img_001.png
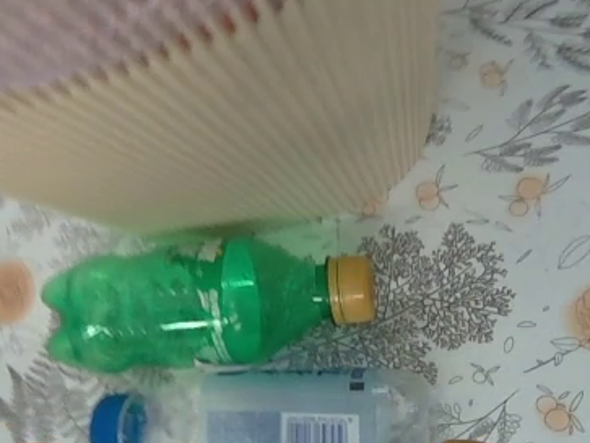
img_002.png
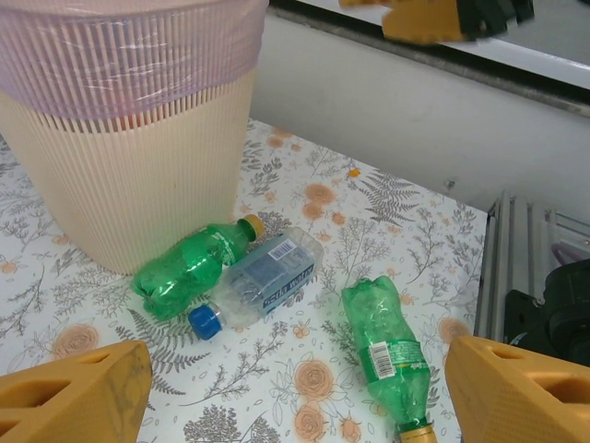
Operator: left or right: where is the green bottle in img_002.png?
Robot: left
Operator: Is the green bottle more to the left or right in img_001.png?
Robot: left
